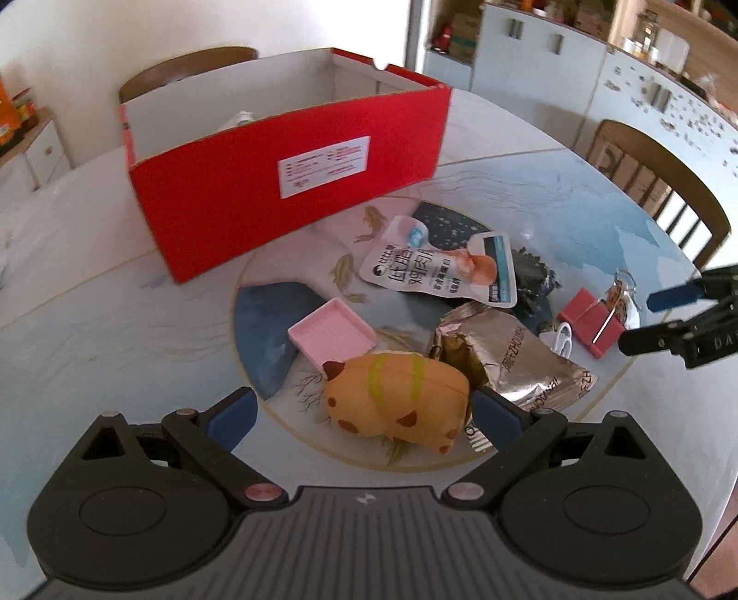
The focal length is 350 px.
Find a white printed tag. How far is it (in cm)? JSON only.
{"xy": [324, 165], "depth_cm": 25.3}
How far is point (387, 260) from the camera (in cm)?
25.7
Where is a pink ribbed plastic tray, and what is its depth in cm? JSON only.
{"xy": [331, 334], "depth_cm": 22.1}
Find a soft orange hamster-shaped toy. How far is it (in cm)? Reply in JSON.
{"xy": [408, 396], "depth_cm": 15.5}
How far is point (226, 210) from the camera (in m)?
0.23
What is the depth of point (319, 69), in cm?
37.3
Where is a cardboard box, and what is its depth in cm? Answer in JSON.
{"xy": [342, 132], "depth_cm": 23.7}
